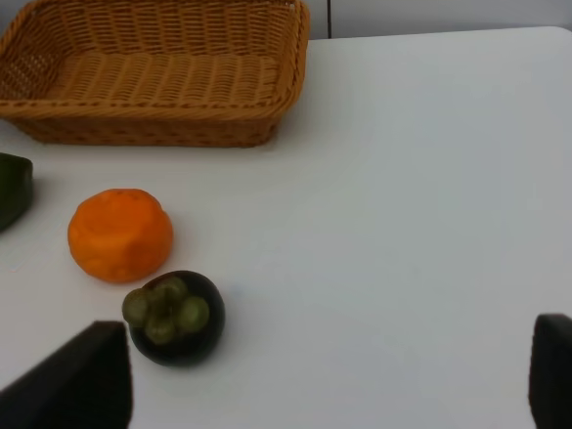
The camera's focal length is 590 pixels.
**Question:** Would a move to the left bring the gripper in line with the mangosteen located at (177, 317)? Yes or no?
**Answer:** yes

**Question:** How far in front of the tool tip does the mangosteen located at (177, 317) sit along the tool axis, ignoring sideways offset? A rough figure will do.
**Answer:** 22 cm

